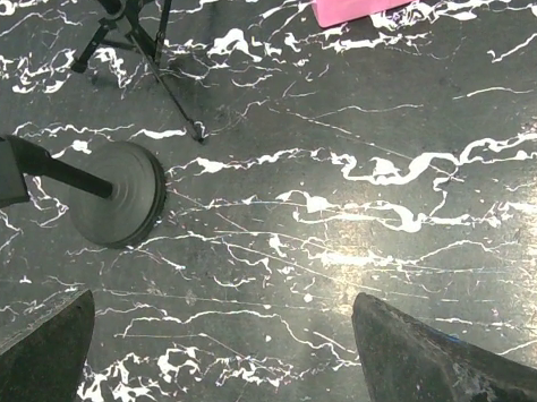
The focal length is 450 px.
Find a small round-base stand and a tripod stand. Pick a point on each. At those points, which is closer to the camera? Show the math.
Small round-base stand: at (119, 220), depth ≈ 43.4 cm
Tripod stand: at (121, 5), depth ≈ 37.8 cm
Compare the depths: 37.8 < 43.4
Closer: tripod stand
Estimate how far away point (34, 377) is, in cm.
10.3
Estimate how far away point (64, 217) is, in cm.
48.1
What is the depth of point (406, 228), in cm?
35.3
